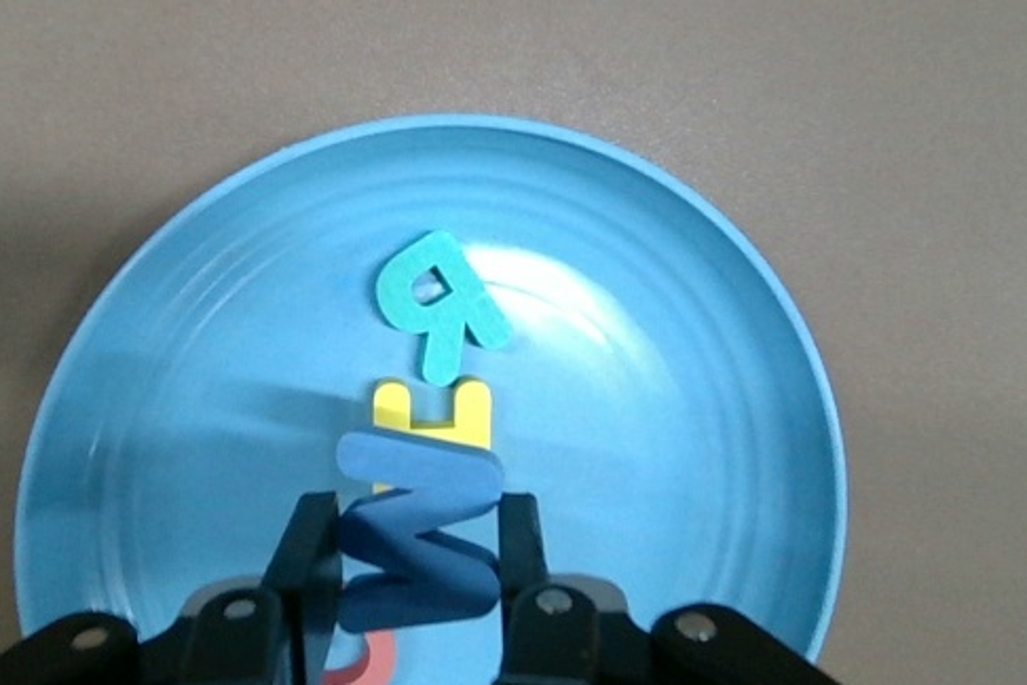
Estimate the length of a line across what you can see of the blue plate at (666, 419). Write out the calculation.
Physical size ≈ 17.9 cm
Opposite edges: (57, 367), (830, 392)
Apparent size = √((830 - 57)² + (392 - 367)²) = 773 px
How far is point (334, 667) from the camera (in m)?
0.206
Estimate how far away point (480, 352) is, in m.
0.208
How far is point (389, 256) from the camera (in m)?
0.202
